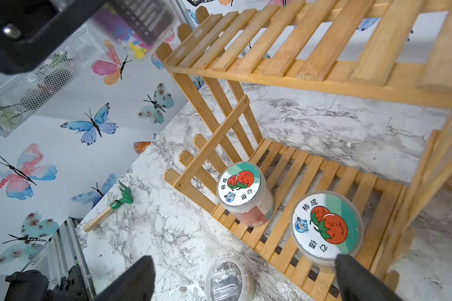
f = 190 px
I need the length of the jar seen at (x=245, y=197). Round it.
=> It's about 0.11 m long.
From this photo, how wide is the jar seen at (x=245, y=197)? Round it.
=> I'd say 0.07 m.
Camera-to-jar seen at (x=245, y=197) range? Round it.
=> It's about 0.30 m away.
